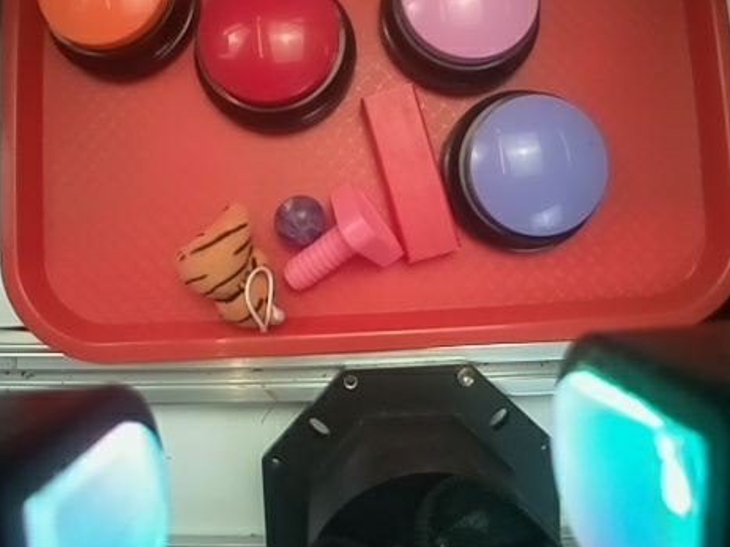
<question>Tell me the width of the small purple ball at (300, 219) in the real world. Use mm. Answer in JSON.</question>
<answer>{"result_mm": 26}</answer>
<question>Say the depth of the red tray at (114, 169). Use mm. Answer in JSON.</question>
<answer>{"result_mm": 286}</answer>
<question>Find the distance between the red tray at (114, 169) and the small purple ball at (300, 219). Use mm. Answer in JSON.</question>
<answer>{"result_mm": 113}</answer>
